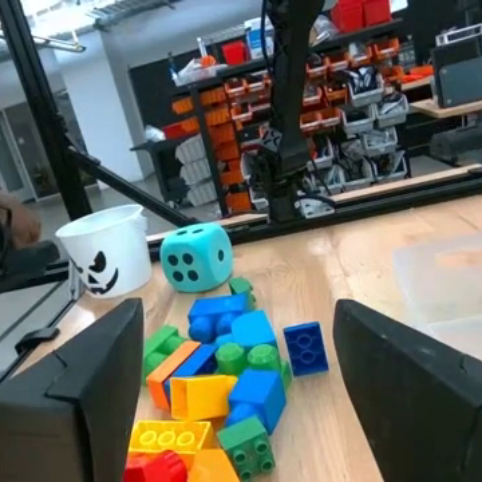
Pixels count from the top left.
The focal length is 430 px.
Input: Does a tool sliding straight from the orange block at (168,367) to the green block at (243,439) move toward the image's left edge?
Output: no
Input: Moving rightward in the image from the green block at (243,439), is the gripper heading away from or toward the orange block at (168,367)?
Output: away from
